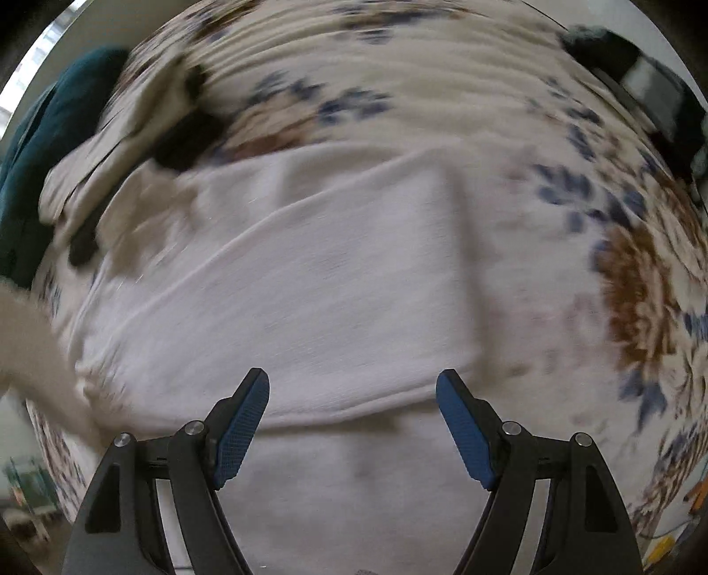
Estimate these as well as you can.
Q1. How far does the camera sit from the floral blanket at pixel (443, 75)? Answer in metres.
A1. 0.21

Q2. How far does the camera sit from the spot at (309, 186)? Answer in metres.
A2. 0.20

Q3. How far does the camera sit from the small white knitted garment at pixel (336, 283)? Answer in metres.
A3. 0.18

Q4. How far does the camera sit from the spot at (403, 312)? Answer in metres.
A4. 0.18

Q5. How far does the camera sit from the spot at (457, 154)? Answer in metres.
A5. 0.19

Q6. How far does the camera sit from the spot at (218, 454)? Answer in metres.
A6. 0.06

